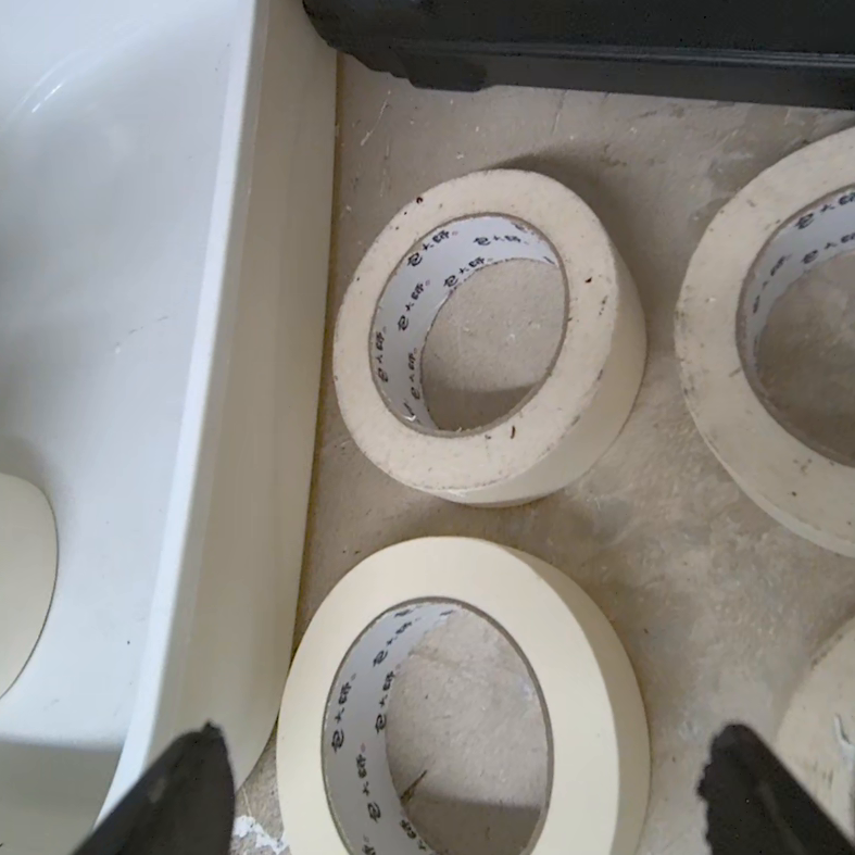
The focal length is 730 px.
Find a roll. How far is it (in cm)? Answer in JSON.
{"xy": [494, 216], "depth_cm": 27.3}
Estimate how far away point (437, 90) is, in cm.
35.5
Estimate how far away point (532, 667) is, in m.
0.217
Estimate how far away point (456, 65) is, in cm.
31.7
